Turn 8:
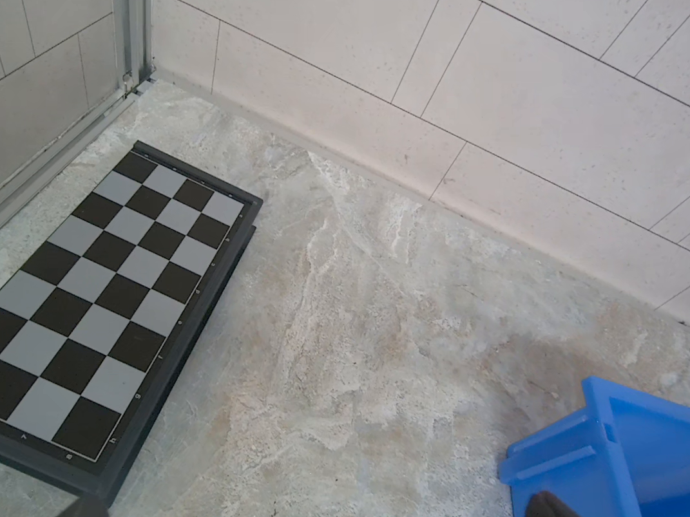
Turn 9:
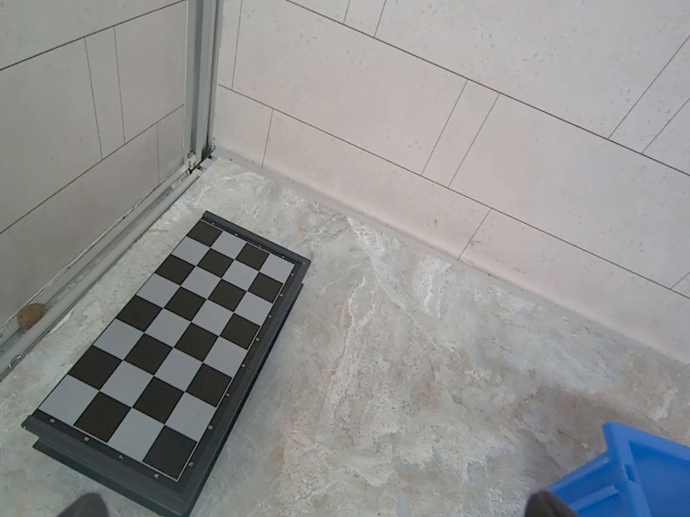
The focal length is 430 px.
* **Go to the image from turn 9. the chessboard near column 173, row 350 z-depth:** 33 centimetres
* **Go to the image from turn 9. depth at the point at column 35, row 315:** 39 centimetres
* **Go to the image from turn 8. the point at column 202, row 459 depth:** 28 centimetres
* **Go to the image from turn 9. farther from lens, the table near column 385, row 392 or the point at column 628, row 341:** the point at column 628, row 341
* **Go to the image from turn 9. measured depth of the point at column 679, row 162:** 45 centimetres
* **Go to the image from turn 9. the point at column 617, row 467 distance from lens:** 31 centimetres
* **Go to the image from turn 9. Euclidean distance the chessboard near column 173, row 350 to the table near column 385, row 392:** 19 centimetres
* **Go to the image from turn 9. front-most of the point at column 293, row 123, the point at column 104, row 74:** the point at column 104, row 74
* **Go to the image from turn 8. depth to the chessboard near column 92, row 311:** 28 centimetres
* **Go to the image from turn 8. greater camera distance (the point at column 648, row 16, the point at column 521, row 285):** the point at column 521, row 285
